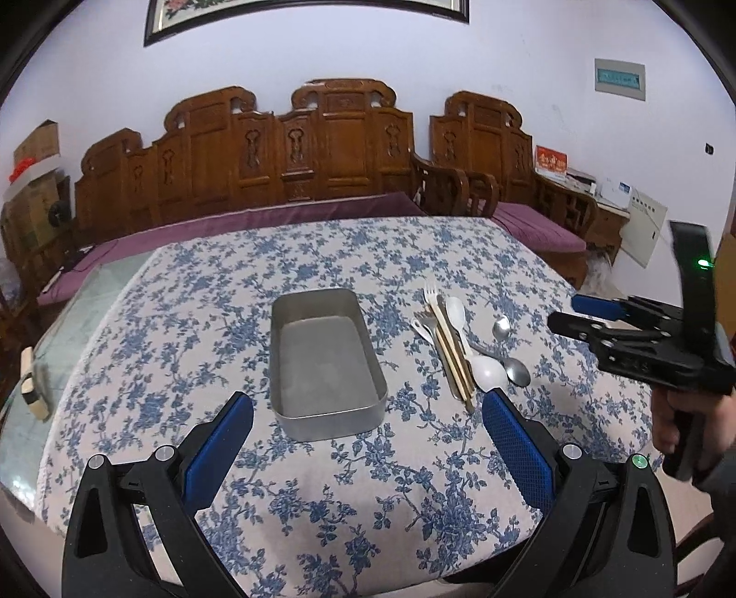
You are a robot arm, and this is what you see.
| the surface at [385, 546] camera distance | 20 cm. |
| Distance (the surface at [588, 451], the surface at [593, 275]) | 166 cm. |
| closer to camera (the surface at [451, 441] vs the surface at [443, 210]) | The surface at [451, 441]. |
| depth to the surface at [593, 275] | 137 cm. |
| the surface at [588, 451]-the surface at [217, 330] closer to camera | The surface at [588, 451]. |
| depth of the surface at [470, 209] | 106 cm. |
| distance from the surface at [451, 441] to the surface at [470, 209] | 102 cm. |
